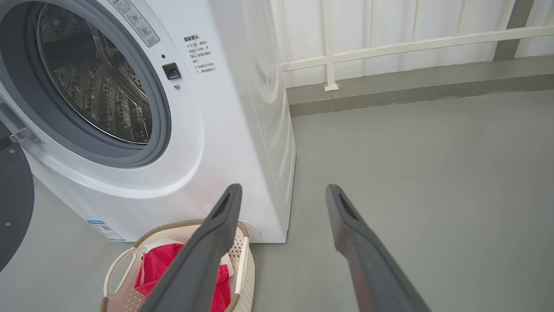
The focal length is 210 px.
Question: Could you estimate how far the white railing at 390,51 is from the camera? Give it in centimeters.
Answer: ~88.2 cm

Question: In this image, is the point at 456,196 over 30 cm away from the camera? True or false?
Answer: true

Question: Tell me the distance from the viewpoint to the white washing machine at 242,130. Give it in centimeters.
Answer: ~32.0 cm

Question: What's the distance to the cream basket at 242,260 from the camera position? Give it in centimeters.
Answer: ~35.8 cm

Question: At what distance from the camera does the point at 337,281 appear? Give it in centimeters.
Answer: ~42.8 cm

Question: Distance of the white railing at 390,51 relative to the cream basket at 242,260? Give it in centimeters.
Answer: ~97.1 cm

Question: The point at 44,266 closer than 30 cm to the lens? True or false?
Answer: false

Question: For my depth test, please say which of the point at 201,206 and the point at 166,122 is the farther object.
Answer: the point at 201,206

